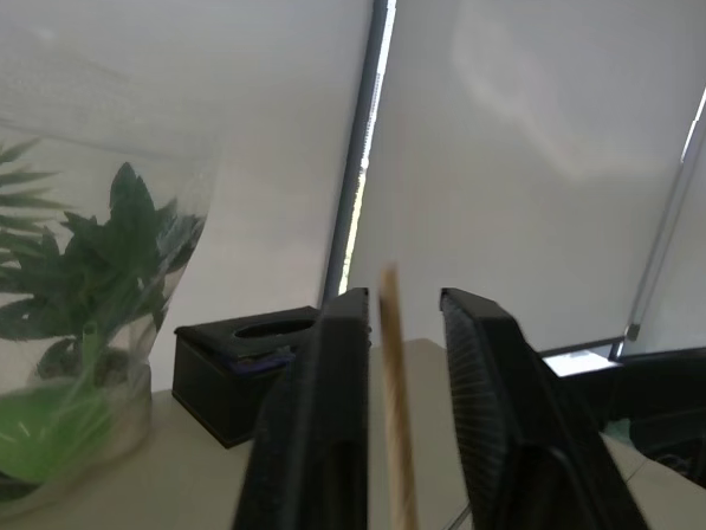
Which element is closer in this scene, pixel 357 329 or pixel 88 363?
pixel 357 329

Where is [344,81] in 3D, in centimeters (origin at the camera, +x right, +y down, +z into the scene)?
(-1.5, -33.2, 84.6)

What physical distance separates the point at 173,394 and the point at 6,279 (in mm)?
253

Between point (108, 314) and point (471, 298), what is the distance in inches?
13.93

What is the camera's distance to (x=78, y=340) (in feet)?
1.194

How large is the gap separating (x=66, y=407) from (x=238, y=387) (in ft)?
0.488

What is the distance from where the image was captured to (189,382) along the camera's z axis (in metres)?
0.508

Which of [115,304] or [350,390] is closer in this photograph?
[350,390]

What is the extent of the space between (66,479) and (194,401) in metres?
0.148

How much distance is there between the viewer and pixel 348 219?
938mm

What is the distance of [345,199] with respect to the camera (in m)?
0.921

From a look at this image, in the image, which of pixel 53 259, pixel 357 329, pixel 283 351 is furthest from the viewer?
pixel 283 351

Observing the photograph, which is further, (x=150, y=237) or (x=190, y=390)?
(x=190, y=390)

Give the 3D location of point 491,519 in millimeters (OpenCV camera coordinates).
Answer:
(20, 36, 65)

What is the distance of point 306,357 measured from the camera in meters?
0.071

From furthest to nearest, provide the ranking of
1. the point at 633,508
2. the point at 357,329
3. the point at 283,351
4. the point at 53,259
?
the point at 283,351
the point at 53,259
the point at 357,329
the point at 633,508

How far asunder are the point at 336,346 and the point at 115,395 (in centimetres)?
39.8

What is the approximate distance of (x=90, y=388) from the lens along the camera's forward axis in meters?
0.375

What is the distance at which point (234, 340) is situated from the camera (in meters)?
0.500

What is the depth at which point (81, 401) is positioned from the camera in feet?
1.202

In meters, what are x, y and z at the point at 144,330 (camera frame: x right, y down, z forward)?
(-0.178, 0.056, 0.402)

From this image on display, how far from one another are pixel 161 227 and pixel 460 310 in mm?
310

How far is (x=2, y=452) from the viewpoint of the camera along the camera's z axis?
12.77 inches
